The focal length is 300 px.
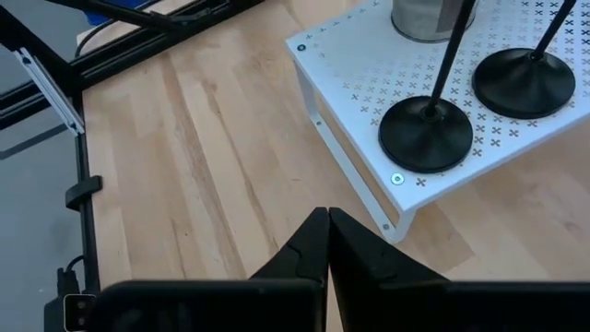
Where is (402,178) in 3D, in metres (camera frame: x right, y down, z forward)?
(0.079, 0.007, 0.224)

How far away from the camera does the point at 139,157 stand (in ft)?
1.537

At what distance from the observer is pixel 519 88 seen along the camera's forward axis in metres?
0.221

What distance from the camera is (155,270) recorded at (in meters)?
0.378

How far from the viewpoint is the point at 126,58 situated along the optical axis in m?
0.563

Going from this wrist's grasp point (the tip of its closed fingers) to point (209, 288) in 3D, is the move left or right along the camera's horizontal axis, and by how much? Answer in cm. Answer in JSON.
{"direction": "left", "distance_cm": 2.1}

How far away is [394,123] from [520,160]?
22.1 cm

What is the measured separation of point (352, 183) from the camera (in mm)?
377

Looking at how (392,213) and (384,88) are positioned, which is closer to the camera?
(384,88)

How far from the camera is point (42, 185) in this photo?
47.9cm

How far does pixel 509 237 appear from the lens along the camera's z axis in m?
0.314

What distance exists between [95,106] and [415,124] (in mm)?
566

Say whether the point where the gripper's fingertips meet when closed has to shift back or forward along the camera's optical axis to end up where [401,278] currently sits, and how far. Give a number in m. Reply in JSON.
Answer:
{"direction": "back", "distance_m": 0.051}

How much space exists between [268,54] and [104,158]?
320 mm

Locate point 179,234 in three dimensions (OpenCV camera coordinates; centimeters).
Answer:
(-15.6, 8.7, 39.4)

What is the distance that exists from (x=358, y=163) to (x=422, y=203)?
0.171 metres

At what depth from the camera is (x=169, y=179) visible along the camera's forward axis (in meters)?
0.438

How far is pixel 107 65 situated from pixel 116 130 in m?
0.157

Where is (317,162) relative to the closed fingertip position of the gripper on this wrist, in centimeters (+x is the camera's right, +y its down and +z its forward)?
(1.7, -2.7, 29.1)

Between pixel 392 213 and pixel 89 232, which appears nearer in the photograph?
pixel 392 213

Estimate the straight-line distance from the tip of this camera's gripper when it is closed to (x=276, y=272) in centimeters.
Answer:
5.0

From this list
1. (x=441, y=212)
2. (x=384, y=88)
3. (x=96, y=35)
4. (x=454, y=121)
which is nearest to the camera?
(x=454, y=121)

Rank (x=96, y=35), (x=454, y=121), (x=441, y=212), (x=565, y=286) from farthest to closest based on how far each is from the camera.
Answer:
(x=96, y=35), (x=441, y=212), (x=454, y=121), (x=565, y=286)

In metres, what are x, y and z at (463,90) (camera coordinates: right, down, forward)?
(0.139, -0.065, 0.249)

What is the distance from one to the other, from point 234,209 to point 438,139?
0.268 meters

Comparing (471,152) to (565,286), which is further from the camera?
(471,152)

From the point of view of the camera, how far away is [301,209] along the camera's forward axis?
14.79 inches
